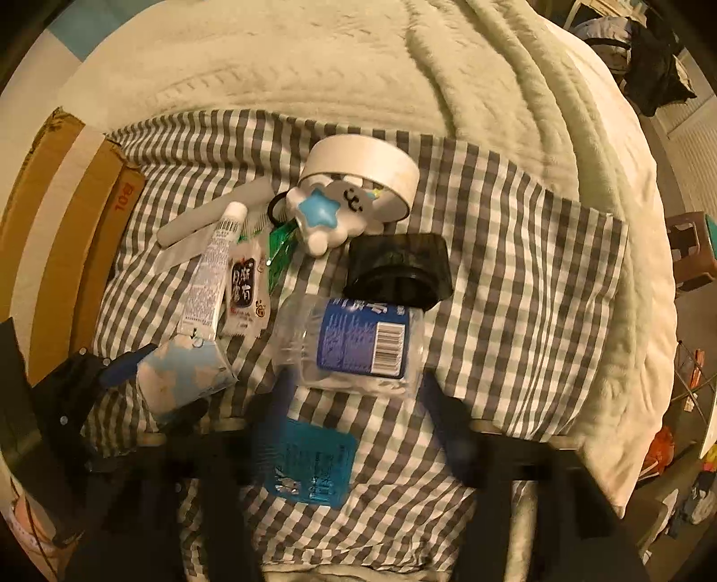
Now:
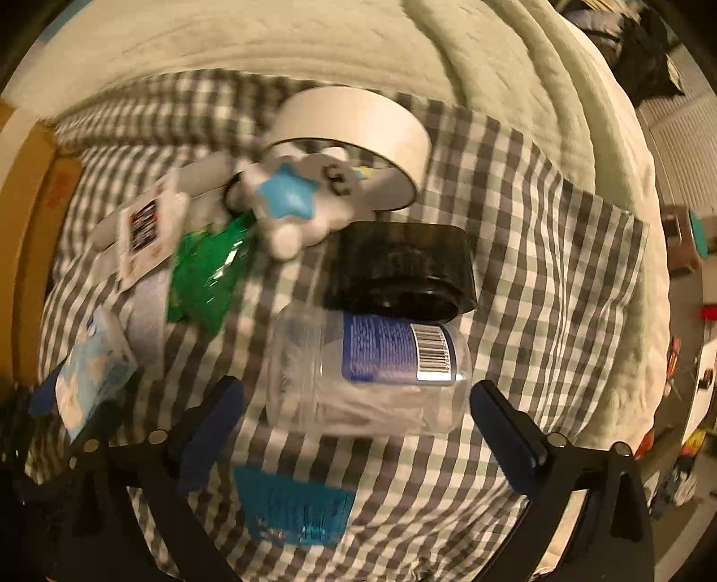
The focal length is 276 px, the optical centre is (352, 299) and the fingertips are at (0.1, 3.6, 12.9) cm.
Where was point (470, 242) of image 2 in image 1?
[456, 244]
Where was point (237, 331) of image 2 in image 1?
[277, 311]
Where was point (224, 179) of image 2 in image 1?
[270, 198]
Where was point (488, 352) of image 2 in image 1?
[476, 334]
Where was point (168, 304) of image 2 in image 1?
[224, 289]
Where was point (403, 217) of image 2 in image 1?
[405, 226]
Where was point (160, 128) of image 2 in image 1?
[214, 154]
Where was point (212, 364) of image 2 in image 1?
[256, 335]
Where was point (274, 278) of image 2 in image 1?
[307, 271]
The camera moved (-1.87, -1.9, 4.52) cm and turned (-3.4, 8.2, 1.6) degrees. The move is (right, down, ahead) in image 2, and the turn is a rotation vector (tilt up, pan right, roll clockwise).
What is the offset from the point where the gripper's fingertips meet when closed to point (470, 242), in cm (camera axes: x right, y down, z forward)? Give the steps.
Match in image 1: (456, 244)
Lens distortion: small
With the camera's turn undone = (456, 244) rotated by (3.4, -8.2, -1.6) degrees = (412, 227)
Shift in x = 412 - 470 = -58 px
Pixels from centre = 412 - 352 = 60 px
Depth = (focal length × move right - pixels from centre × move ahead) / shift = (276 × (-1.87) - 60 × 4.52) / (-58) = (-516.12 - 271.2) / (-58) = -787.32 / (-58) = 13.6 cm
Right of the camera ≈ 6.3 cm
Down from the camera ≈ -3.1 cm
Offset = (right, down, depth) - fingertips = (6.3, -3.1, 13.6) - (0.1, 3.6, 12.9) = (6.2, -6.7, 0.7) cm
Would the fingertips close on that exact spot? no
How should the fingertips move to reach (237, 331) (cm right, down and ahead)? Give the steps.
Match in image 1: (277, 311)
Lens distortion: too large to triangulate
Depth ≈ 14.9 cm
Right of the camera ≈ -6.7 cm
Down from the camera ≈ 1.8 cm
Offset = (right, down, depth) - fingertips = (-6.7, 1.8, 14.9) - (0.1, 3.6, 12.9) = (-6.8, -1.8, 2.0) cm
Would the fingertips close on that exact spot? no
